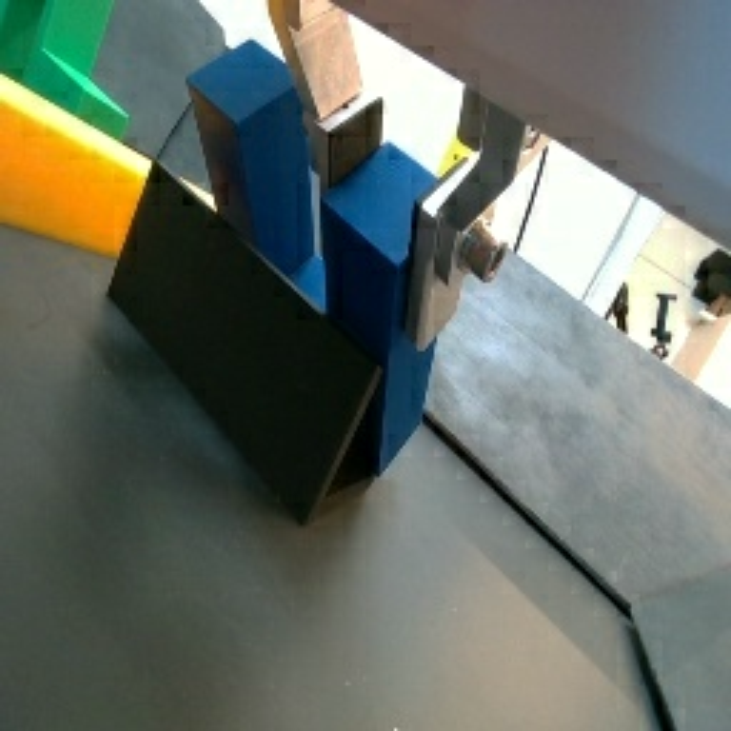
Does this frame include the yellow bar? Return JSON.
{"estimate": true}

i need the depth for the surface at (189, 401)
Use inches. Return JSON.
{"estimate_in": 6.6}

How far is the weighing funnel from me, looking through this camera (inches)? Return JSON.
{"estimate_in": null}

